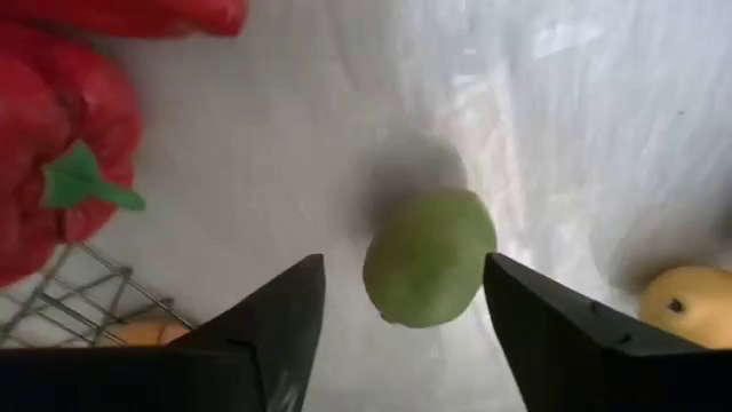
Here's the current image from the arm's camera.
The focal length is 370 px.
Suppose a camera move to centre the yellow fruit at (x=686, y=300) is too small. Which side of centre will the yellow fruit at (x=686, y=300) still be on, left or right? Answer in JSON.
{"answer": "right"}
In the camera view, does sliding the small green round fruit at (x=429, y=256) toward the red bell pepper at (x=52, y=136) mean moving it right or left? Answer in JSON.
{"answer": "left"}
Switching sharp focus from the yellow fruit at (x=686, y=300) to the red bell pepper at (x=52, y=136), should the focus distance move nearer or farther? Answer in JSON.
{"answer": "nearer"}
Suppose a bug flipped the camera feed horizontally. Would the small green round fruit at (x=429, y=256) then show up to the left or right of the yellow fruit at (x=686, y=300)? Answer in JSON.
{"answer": "right"}
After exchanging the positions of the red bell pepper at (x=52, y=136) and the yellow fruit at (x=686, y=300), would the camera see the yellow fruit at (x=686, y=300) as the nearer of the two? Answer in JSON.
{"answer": "yes"}
